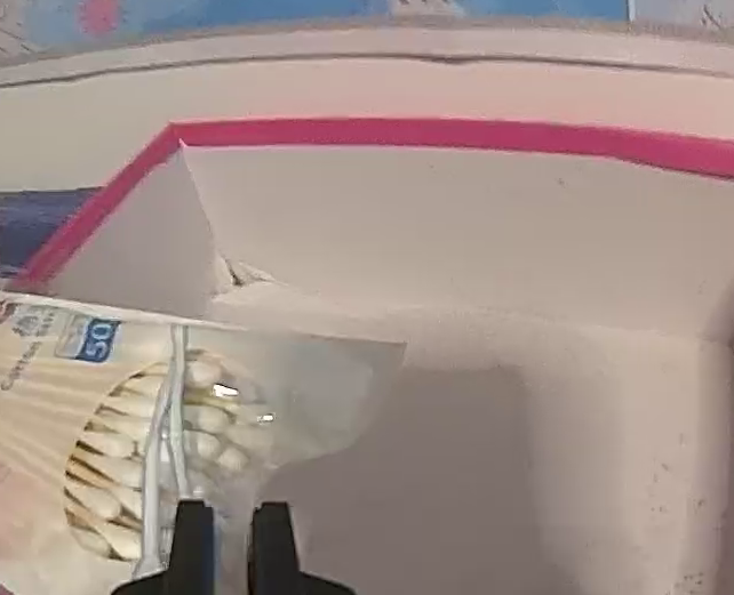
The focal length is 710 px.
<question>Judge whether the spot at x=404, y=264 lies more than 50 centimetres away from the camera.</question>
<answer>no</answer>
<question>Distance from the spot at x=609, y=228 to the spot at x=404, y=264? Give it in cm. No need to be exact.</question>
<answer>10</answer>
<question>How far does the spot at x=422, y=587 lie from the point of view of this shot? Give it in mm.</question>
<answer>242</answer>
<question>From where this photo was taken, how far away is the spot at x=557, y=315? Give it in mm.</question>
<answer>334</answer>
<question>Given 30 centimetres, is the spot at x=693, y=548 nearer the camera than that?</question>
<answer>yes</answer>
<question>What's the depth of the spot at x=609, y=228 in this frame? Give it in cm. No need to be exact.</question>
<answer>29</answer>
